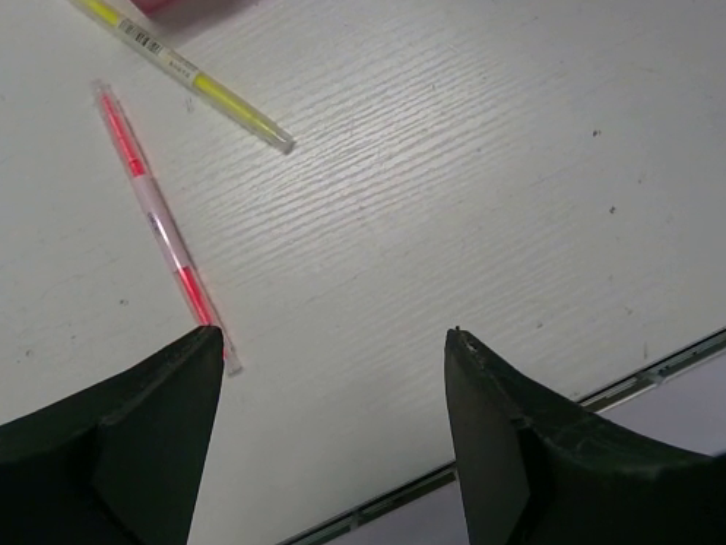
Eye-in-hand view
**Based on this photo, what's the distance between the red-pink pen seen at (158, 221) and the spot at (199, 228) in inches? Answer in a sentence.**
The red-pink pen seen at (158, 221) and the spot at (199, 228) are 0.7 inches apart.

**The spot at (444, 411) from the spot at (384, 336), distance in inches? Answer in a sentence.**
Going straight from the spot at (444, 411) to the spot at (384, 336) covers 1.7 inches.

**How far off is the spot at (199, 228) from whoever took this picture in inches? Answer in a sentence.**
Seen from the camera, the spot at (199, 228) lies at a depth of 10.6 inches.

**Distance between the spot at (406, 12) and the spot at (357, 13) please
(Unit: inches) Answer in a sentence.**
The distance from the spot at (406, 12) to the spot at (357, 13) is 0.9 inches.

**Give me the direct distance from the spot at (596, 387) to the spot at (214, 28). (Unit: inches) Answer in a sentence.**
The real-world distance between the spot at (596, 387) and the spot at (214, 28) is approximately 9.5 inches.

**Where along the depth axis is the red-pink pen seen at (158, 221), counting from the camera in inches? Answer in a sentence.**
Seen from the camera, the red-pink pen seen at (158, 221) lies at a depth of 10.5 inches.

